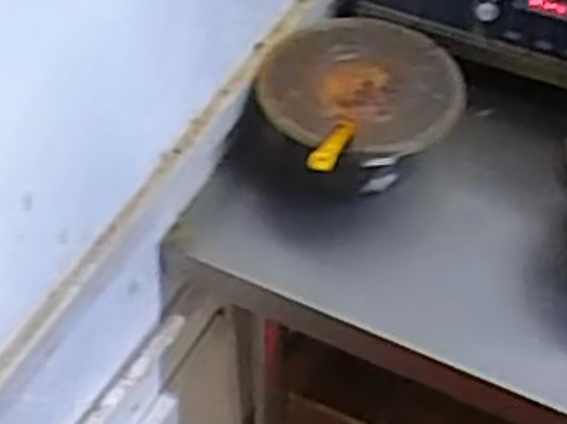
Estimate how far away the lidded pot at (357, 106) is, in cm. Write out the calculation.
Edges: (252, 101), (466, 101)
Actual size ≈ 17.9 cm
Size in pixels = 466 − 252 = 214 px
Focal length ≈ 1010 px
Depth = focal length × actual size / size in pixels = 1010 × 17.9 / 214 = 84.5 cm
